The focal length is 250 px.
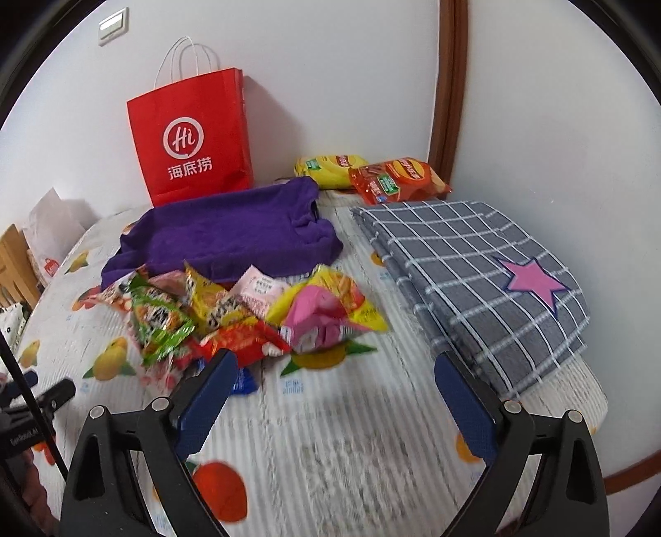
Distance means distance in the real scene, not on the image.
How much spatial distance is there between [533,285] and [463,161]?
0.428m

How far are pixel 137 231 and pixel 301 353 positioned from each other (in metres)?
0.366

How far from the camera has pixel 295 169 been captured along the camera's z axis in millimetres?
528

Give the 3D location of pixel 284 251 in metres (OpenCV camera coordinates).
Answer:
(-0.057, -0.034, 0.279)

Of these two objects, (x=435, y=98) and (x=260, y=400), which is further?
(x=435, y=98)

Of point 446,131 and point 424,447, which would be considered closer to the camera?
point 424,447

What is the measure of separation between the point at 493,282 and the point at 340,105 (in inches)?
19.32

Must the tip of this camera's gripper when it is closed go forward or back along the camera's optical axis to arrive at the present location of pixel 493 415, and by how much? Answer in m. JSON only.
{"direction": "back", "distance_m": 0.069}

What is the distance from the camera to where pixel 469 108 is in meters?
0.441

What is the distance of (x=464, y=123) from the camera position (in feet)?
1.564

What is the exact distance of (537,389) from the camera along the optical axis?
173mm

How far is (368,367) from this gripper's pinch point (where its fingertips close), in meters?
0.092

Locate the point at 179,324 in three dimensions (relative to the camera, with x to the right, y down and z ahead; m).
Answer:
(-0.134, 0.037, 0.188)

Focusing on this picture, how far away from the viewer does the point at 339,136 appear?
1.748ft

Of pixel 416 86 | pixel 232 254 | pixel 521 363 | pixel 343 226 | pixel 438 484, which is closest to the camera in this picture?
pixel 438 484

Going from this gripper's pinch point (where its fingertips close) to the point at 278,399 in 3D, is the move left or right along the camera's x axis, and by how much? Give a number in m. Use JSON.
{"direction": "left", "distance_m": 0.047}

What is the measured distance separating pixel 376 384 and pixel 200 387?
0.505 ft

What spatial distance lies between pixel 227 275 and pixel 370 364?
0.189 meters

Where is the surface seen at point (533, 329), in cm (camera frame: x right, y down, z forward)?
(19.5, 4.7, 19.3)

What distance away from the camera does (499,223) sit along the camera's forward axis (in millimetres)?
362

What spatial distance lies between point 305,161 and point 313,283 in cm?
38.1

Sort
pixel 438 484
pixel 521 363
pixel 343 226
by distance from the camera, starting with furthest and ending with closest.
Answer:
pixel 343 226 → pixel 521 363 → pixel 438 484

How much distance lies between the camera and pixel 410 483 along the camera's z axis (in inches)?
5.31

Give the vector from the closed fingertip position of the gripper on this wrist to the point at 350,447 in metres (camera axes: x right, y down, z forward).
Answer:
(0.010, 0.085, 0.029)

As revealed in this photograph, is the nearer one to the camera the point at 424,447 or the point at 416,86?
the point at 424,447

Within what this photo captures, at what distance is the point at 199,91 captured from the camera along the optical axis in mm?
303

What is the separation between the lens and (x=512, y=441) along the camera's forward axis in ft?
0.158
